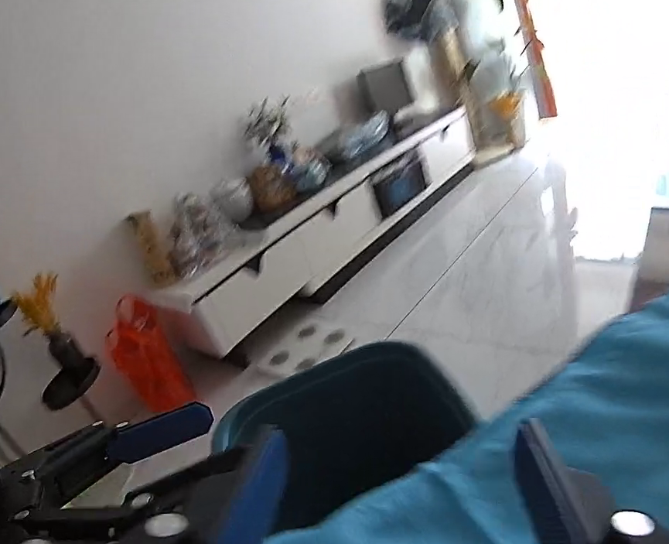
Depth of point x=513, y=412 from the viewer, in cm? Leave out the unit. 23.7
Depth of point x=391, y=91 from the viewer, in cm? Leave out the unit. 269.9
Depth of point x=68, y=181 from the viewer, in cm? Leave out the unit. 153.8
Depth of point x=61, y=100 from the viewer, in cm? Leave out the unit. 148.3
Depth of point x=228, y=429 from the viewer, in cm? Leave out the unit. 40.3
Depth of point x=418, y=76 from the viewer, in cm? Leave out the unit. 301.0
